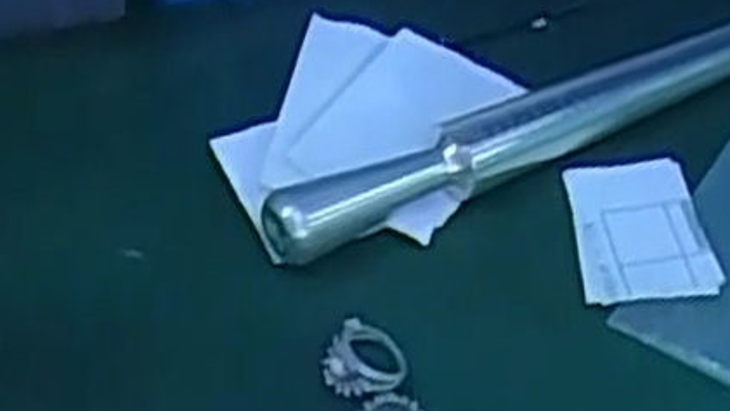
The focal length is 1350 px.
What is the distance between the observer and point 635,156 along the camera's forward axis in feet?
1.374

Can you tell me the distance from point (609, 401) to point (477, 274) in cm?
5.4

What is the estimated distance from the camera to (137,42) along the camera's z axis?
1.573ft

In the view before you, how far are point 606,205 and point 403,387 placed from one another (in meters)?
0.093

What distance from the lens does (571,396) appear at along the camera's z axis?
1.201 ft

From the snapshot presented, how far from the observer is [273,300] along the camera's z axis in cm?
38.6

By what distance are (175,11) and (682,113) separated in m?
0.174

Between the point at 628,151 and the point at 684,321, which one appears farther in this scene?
the point at 628,151

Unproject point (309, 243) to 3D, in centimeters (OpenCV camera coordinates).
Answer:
(-1.6, 1.1, 38.3)

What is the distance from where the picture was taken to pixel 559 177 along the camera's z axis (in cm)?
41.1

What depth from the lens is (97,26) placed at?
0.470 m

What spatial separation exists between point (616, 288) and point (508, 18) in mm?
125

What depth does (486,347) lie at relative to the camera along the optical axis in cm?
37.2

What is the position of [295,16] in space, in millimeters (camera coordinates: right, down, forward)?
(-23, -63, 445)

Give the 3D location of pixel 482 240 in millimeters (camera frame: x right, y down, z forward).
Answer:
(35, 10, 401)

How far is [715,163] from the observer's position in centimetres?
41.6

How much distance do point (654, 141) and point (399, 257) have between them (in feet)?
0.301

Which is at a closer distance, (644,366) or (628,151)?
(644,366)

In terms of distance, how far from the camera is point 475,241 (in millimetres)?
401

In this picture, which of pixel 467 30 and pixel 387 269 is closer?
pixel 387 269

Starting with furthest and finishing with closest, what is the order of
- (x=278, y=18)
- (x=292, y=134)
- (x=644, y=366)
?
(x=278, y=18) > (x=292, y=134) > (x=644, y=366)

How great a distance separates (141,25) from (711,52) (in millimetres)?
194

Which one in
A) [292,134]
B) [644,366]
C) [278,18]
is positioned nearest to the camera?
[644,366]
